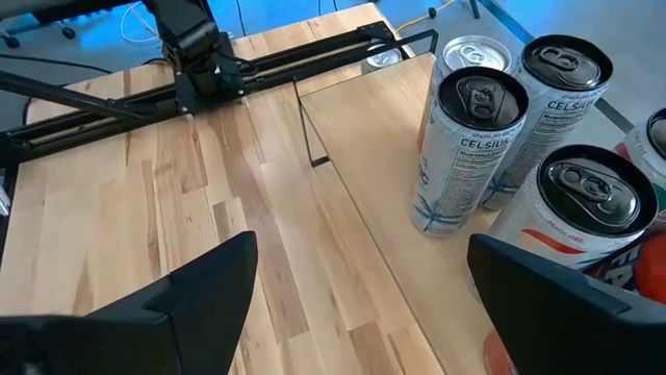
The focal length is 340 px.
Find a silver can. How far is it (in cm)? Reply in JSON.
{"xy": [480, 100], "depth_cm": 20.6}
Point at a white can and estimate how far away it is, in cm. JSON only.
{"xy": [581, 208], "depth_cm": 16.6}
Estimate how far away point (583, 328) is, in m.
0.06
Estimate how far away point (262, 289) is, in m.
0.46
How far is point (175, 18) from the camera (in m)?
0.52
